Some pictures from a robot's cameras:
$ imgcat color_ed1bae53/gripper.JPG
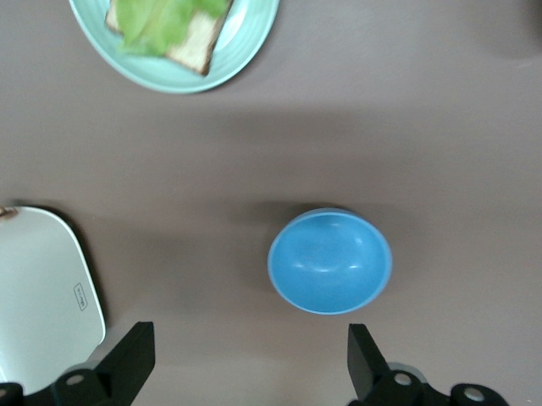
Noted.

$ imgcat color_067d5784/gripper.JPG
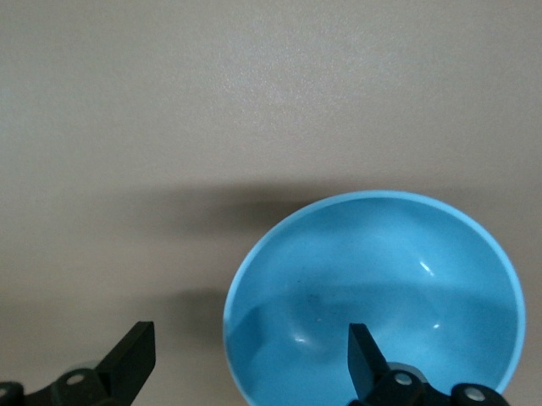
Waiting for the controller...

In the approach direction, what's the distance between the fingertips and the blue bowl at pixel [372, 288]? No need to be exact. About 28 millimeters
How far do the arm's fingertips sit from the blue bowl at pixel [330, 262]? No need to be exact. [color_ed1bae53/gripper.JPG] About 264 millimeters
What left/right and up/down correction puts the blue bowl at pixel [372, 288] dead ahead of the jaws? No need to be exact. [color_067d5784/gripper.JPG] Right 68 millimeters and up 12 millimeters
